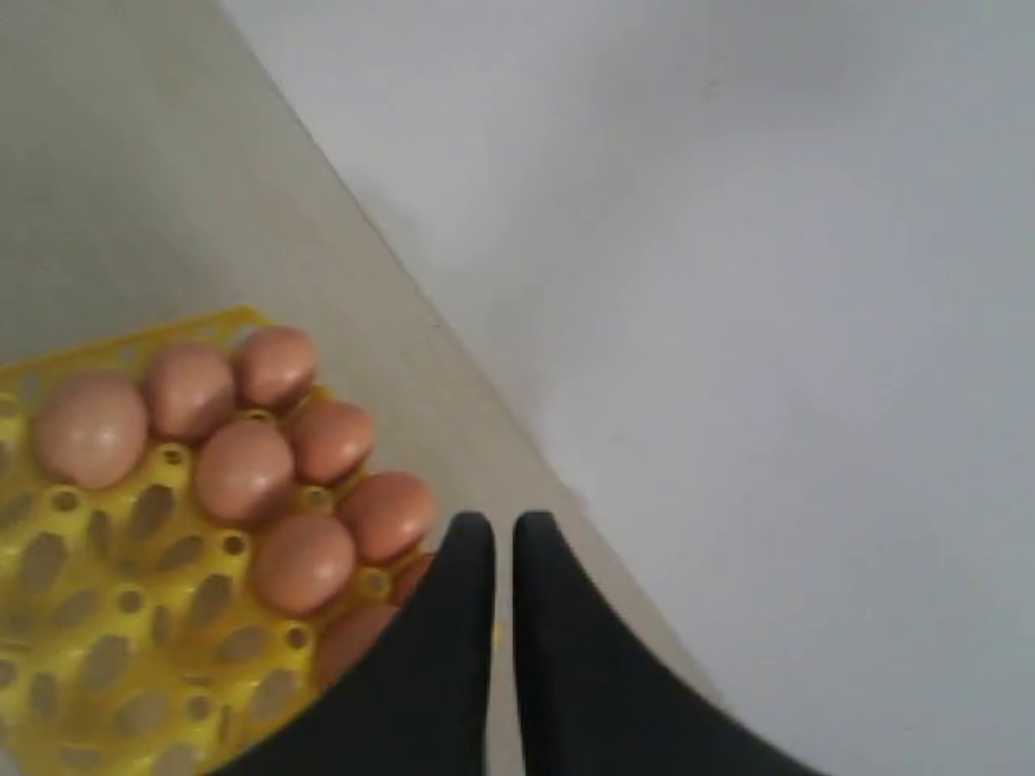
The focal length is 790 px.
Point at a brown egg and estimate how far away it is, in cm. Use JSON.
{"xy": [91, 427], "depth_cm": 33.4}
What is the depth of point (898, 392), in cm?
43.1
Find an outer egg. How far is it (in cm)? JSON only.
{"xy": [308, 556], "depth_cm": 34.7}
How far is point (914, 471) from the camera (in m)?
0.437
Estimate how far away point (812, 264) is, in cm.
43.8
